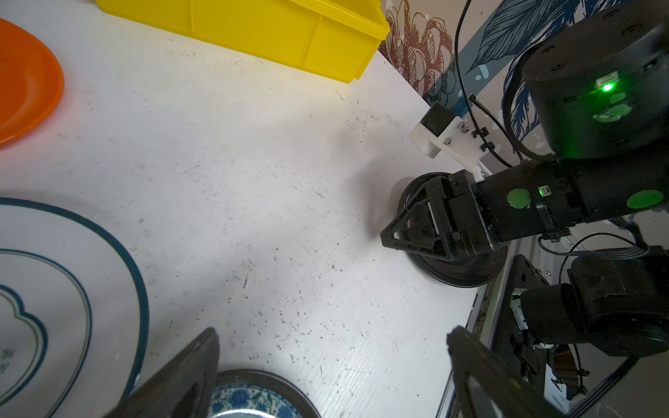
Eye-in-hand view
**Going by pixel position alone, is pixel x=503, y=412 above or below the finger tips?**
Pixel x=503, y=412 appears below the finger tips in the photo.

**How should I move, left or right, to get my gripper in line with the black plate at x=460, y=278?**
Going by the photo, right.

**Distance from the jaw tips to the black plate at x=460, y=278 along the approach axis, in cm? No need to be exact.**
About 17 centimeters.

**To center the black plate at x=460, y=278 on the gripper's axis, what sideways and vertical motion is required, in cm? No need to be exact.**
Shift 16 centimeters right and 13 centimeters down.

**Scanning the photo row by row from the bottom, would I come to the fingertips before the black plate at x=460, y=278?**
Yes.

